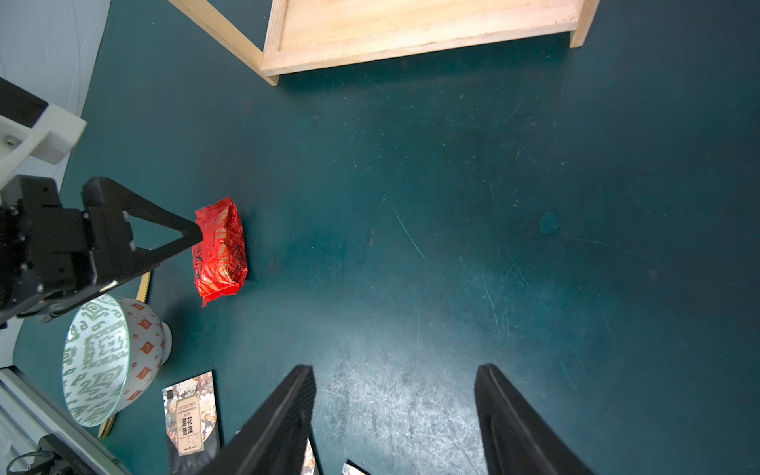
Along where the gripper points, the separation between its tips and the red sachet is 160mm.
Distance from the claw tips to the round patterned bowl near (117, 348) is estimated at 391mm.
In this image, the red sachet sits on the gripper's left.
